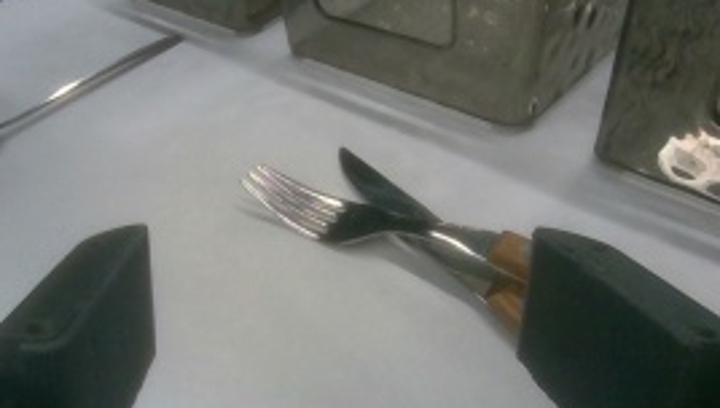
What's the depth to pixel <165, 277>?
218 millimetres
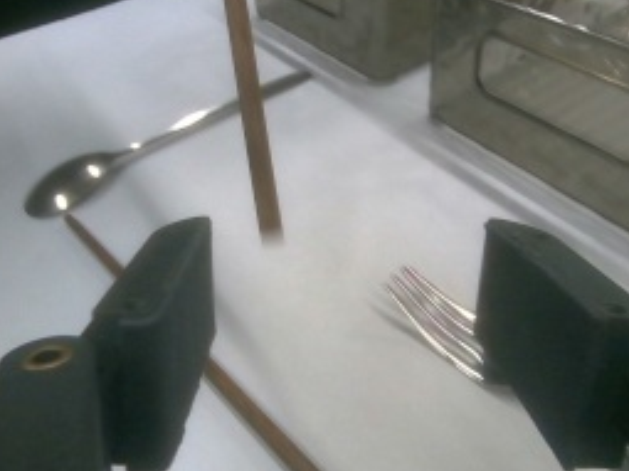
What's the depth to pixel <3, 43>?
410 millimetres
